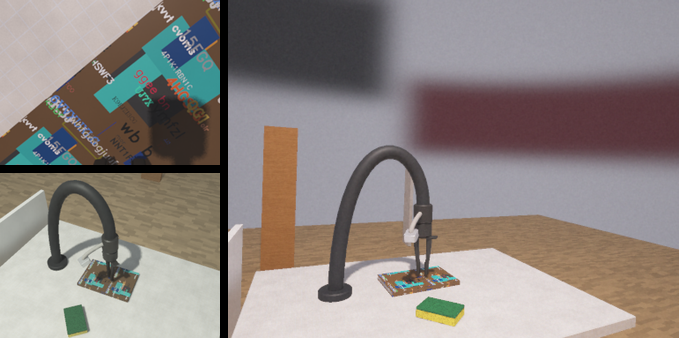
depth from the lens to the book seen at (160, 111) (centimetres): 15
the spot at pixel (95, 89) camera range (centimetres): 15
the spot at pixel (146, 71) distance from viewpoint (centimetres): 15
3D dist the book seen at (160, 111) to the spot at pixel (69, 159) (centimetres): 8
